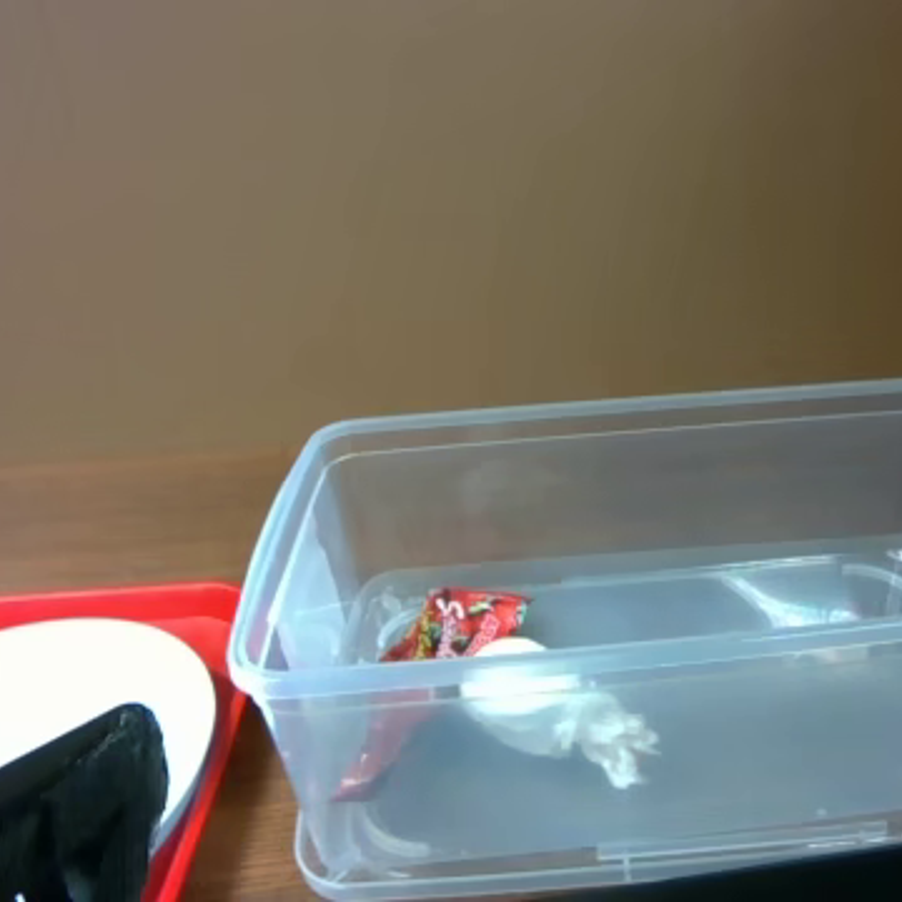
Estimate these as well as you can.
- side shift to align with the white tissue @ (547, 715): left 0.003 meters
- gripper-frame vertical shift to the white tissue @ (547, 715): down 0.102 meters
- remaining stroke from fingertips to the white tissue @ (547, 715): 0.116 meters
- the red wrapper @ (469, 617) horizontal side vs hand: left
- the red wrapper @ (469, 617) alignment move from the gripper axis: left 0.042 meters, then down 0.164 meters
